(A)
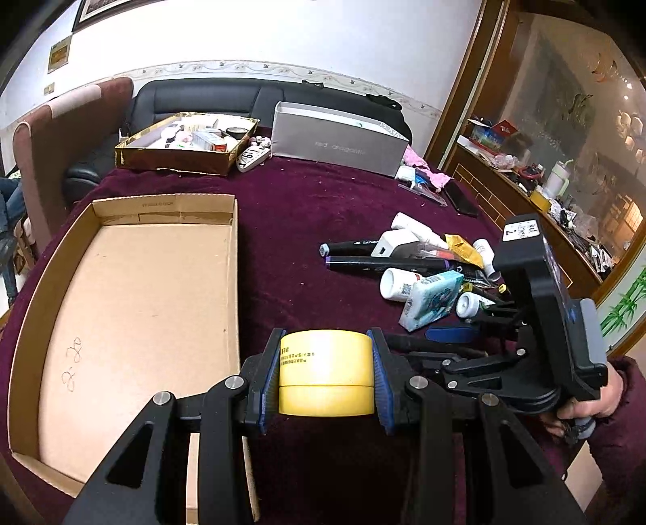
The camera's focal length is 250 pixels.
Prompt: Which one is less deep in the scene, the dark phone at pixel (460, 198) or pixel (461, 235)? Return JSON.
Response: {"estimate": "pixel (461, 235)"}

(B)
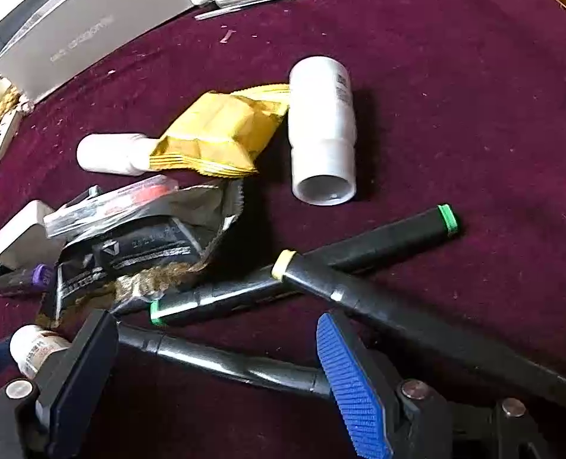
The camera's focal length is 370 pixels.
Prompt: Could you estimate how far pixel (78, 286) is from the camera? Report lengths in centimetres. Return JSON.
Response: {"estimate_cm": 17.4}

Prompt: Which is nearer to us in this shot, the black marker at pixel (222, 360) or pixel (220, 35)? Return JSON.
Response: {"estimate": "black marker at pixel (222, 360)"}

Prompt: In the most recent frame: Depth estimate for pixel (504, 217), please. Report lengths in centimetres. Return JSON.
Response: {"estimate_cm": 14.3}

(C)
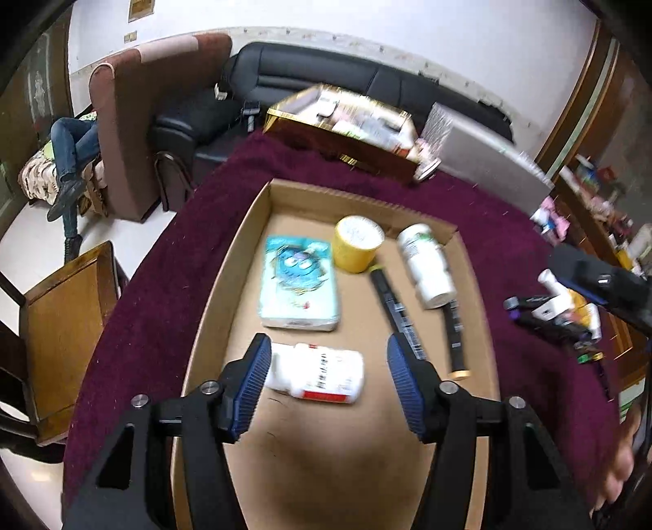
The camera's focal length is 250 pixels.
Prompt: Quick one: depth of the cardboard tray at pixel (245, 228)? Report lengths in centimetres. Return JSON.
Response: {"estimate_cm": 18.2}

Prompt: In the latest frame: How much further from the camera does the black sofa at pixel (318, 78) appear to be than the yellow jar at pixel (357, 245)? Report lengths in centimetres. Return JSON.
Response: {"estimate_cm": 83.8}

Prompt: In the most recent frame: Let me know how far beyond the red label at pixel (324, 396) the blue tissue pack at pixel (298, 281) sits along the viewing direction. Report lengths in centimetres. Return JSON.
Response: {"estimate_cm": 4.4}

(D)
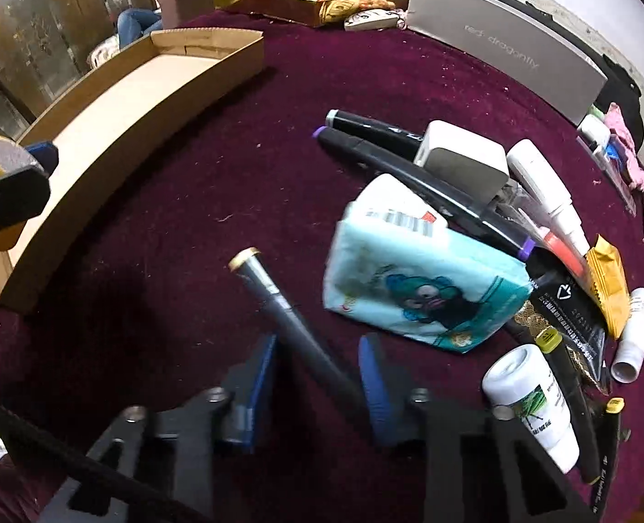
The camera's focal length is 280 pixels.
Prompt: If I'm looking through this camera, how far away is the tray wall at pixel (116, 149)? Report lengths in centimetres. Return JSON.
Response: {"estimate_cm": 12.7}

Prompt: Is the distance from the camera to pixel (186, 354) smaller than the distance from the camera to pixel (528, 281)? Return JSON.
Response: {"estimate": false}

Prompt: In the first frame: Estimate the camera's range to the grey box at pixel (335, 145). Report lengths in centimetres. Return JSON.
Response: {"estimate_cm": 45.6}

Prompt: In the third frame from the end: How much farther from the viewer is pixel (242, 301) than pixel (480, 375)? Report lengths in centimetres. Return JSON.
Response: {"estimate_cm": 5.3}

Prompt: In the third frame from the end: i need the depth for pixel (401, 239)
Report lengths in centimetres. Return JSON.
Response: {"estimate_cm": 14.6}

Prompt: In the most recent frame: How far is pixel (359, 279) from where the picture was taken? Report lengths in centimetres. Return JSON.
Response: {"estimate_cm": 10.3}

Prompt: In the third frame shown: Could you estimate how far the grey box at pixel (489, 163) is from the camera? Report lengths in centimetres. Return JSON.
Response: {"estimate_cm": 37.0}

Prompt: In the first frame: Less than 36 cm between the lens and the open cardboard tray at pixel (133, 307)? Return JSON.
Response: {"estimate": true}

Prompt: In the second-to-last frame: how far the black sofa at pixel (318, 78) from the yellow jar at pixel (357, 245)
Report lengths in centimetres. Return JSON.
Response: {"estimate_cm": 133.6}

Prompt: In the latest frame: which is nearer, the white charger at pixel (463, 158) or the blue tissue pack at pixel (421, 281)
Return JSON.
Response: {"estimate": "blue tissue pack"}

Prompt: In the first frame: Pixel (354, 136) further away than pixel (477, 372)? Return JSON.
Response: {"estimate": true}

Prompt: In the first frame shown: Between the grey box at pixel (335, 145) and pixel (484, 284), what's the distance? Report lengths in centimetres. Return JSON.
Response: {"estimate_cm": 37.8}

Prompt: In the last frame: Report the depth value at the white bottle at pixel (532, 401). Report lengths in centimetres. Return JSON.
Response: {"estimate_cm": 8.6}

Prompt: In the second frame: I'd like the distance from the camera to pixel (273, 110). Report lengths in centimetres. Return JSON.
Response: {"estimate_cm": 20.7}

